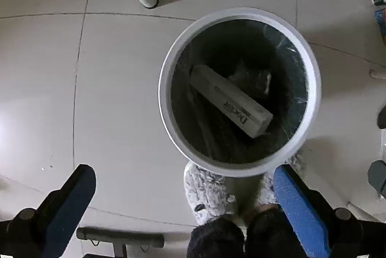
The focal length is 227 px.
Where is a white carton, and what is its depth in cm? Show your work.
Location: (231, 106)
Edge pixels: (220, 110), (237, 88)
Apparent size = √((237 − 220)² + (110 − 88)²) = 28 px
True size ≈ 5.6 cm
Distance from the camera = focal length × true size / apparent size = 227 × 5.6 / 28 = 45.4 cm
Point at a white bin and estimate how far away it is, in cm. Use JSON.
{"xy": [240, 18], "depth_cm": 30.9}
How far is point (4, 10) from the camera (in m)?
0.568
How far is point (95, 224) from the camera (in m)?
0.644
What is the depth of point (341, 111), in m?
0.582
